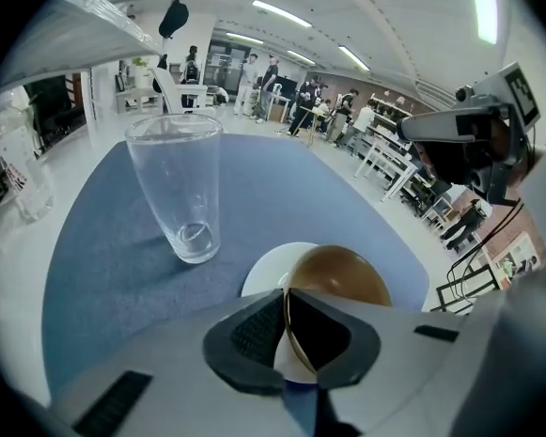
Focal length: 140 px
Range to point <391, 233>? 27 cm
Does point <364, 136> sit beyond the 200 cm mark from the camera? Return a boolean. true
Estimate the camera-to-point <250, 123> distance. 319 cm
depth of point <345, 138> 385 cm
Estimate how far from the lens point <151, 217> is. 16 cm
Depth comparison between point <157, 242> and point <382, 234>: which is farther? point <382, 234>
